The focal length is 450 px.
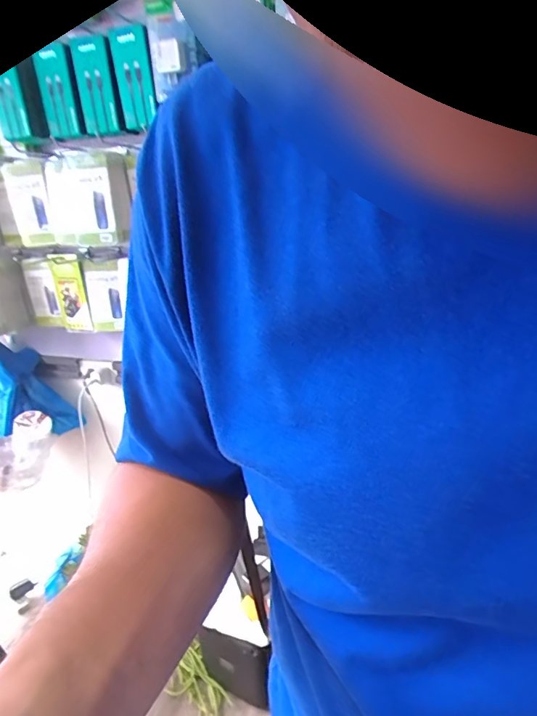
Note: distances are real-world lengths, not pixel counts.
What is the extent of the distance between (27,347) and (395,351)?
4.251 ft

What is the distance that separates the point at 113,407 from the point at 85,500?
1.941 feet

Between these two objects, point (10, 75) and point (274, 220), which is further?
point (10, 75)

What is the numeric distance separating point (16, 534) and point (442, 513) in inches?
63.39

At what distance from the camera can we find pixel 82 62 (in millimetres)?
838

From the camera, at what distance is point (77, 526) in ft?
5.372

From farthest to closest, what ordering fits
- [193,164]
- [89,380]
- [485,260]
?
[89,380] → [193,164] → [485,260]

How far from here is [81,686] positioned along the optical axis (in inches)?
6.11

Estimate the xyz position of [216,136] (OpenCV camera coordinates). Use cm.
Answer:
(-2.3, -10.0, 20.4)

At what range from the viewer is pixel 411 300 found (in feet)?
0.488

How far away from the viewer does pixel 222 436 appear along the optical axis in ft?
0.694

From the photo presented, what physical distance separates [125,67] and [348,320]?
0.862 metres

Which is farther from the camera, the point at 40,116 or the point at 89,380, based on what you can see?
the point at 89,380

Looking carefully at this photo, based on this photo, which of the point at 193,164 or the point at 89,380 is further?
the point at 89,380

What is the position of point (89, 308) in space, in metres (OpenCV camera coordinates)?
(-0.417, -0.114, 1.054)

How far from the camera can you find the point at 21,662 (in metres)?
0.153

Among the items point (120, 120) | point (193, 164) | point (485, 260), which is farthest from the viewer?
point (120, 120)

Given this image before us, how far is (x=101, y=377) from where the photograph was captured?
1.196 metres

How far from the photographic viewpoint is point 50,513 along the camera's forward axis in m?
1.529

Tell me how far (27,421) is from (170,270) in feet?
3.471

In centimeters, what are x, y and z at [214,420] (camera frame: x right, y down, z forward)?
(-2.6, 2.9, 21.4)

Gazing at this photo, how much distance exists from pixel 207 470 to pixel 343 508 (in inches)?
5.96

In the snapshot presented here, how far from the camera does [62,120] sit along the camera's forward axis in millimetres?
899
